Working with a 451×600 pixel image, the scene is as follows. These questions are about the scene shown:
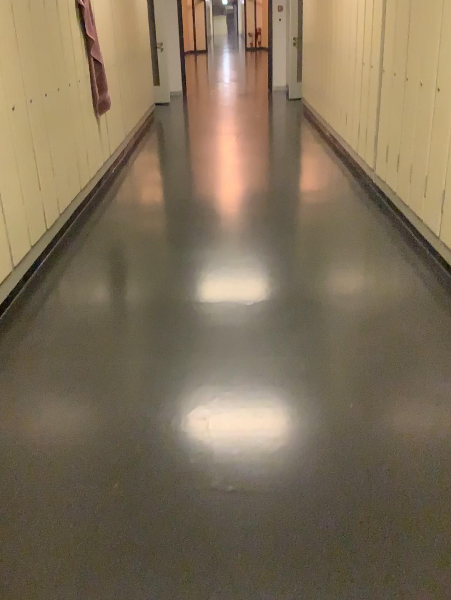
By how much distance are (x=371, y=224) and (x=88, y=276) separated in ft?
6.51

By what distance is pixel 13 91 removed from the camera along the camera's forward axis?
326 centimetres

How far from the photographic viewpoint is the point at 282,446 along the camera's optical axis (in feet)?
7.09

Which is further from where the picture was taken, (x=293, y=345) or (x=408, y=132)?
(x=408, y=132)

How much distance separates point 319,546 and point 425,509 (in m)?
0.36

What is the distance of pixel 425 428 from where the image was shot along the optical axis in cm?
222

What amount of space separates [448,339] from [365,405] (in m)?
0.69

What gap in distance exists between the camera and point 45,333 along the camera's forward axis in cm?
296

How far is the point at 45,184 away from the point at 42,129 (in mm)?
345

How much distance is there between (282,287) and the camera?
3.36 metres

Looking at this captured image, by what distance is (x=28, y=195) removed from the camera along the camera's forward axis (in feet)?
11.5

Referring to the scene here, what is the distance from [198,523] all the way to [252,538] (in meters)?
0.17

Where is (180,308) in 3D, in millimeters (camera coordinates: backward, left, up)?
(-3177, 231, -40)

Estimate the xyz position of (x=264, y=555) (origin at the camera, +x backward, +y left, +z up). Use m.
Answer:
(-1.73, -0.11, -0.71)

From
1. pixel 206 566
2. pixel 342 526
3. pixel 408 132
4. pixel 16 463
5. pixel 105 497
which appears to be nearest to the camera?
pixel 206 566

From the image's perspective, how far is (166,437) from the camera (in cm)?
223

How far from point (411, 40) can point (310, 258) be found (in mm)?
1500

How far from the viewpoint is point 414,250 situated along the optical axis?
3.82 metres

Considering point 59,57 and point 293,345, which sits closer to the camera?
point 293,345

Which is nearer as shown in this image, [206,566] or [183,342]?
[206,566]

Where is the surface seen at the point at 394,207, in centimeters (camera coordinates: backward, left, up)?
(-446, -122, 67)

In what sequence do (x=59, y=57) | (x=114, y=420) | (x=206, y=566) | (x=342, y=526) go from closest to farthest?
(x=206, y=566) < (x=342, y=526) < (x=114, y=420) < (x=59, y=57)

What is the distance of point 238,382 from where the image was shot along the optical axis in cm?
254
